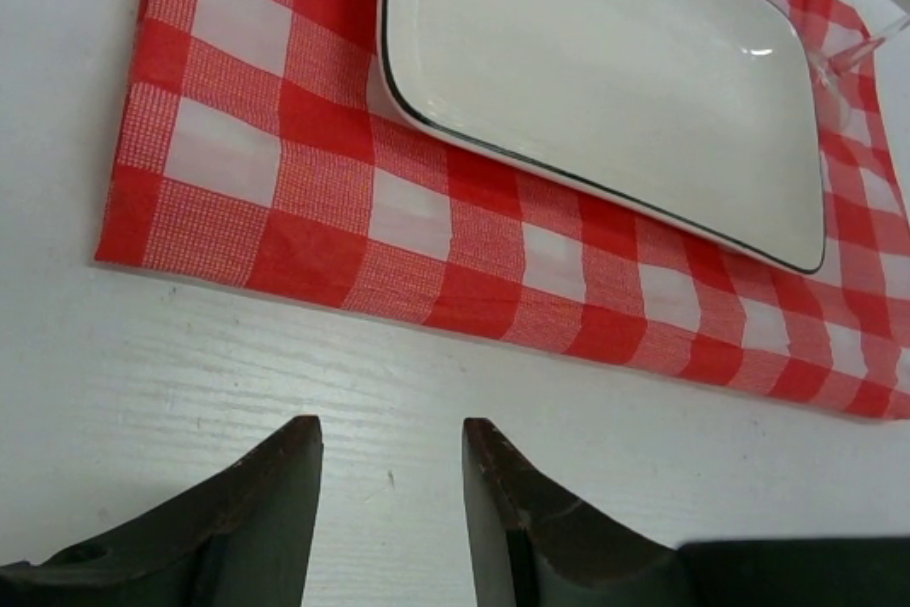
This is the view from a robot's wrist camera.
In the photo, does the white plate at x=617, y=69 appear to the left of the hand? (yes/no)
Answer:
No
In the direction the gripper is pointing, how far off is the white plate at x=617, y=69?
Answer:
0.214 m
